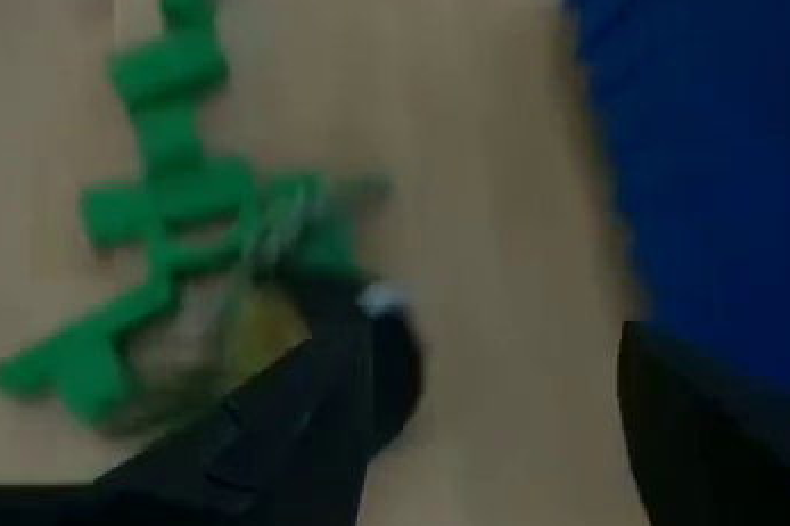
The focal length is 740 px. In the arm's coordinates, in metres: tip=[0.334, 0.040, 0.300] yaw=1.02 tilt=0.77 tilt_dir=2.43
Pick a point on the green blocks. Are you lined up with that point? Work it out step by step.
Green blocks: at (151, 233)
Going straight down, the gripper lands at: (359, 483)
Gap right in the image ≈ -0.117 m
Gap up in the image ≈ 0.124 m
Image right, in the arm's axes = (cos(yaw), sin(yaw)) = (cos(1.02), sin(1.02)) = (0.523, 0.852)
Image up, in the arm's axes = (-sin(yaw), cos(yaw)) = (-0.852, 0.523)
Move = gap right * image right + gap up * image up = -0.117 * (0.523, 0.852) + 0.124 * (-0.852, 0.523) = (-0.167, -0.035) m
Target = tip + move = (0.334, 0.040) + (-0.167, -0.035) = (0.167, 0.005) m
Length of the move = sqrt((-0.167)^2 + (-0.035)^2) = 0.171 m
Lined up (within 0.02 m)? 0.171 >= 0.02, so no
